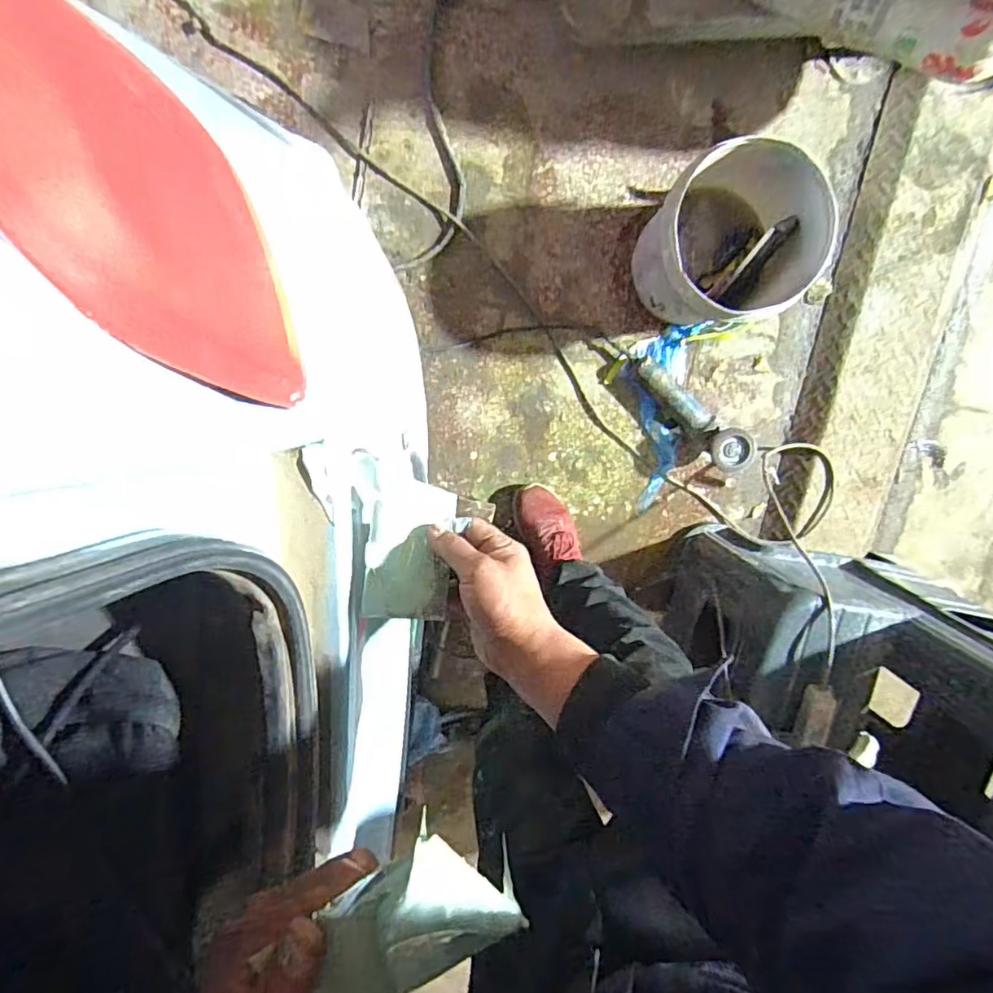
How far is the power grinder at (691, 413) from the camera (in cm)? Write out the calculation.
Edges: (635, 371), (752, 460)
Actual size ≈ 29.0 cm
Apparent size = √((752 − 635)² + (460 − 371)²) = 147 px
Focal length ≈ 550 px
Distance = focal length × actual size / apparent size = 550 × 29.0 / 147 = 108.5 cm
